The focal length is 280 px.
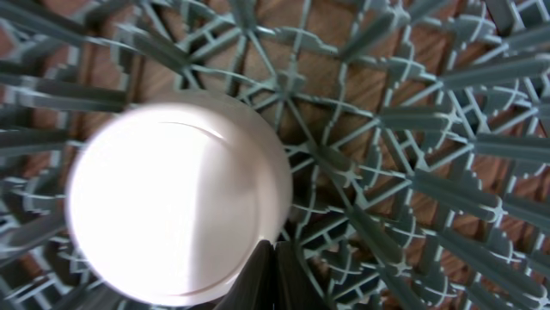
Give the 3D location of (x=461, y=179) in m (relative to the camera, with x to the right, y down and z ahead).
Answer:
(0.141, 0.019, 0.206)

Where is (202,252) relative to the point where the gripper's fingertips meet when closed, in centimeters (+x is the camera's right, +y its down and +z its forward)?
(-3.2, 1.1, 3.4)

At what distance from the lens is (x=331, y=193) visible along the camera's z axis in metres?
0.213

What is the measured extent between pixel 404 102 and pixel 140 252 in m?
0.196

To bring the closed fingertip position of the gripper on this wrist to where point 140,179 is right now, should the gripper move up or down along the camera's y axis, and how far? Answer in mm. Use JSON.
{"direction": "up", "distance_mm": 23}

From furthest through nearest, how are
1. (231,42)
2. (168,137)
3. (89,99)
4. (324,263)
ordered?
(324,263)
(231,42)
(89,99)
(168,137)

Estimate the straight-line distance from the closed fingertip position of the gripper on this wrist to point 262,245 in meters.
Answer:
0.010

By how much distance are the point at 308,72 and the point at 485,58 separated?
0.421 ft

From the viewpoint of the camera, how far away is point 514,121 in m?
0.205

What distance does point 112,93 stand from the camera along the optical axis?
0.595 feet

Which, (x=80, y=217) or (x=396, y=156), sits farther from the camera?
(x=396, y=156)

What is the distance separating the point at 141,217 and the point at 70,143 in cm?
12.2

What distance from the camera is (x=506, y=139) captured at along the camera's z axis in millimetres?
180

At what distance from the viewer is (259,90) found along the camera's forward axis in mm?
200

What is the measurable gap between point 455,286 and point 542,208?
0.277ft

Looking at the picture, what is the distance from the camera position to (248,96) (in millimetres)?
201

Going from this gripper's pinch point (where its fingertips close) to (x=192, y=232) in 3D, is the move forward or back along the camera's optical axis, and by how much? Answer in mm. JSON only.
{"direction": "forward", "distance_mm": 33}

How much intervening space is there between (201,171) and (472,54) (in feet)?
0.687

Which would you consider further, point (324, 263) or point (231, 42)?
point (324, 263)

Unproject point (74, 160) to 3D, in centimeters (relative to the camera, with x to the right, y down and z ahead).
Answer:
(-15.2, 0.5, 21.2)

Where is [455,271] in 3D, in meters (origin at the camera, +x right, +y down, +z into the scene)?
(0.149, 0.096, 0.225)

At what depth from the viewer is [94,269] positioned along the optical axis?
0.130 m

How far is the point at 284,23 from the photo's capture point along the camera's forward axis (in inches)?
7.85

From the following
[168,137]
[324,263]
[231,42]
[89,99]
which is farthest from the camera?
[324,263]

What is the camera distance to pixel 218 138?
12.4cm

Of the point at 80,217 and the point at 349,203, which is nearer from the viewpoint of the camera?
the point at 80,217

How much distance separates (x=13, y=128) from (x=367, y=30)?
0.242 metres
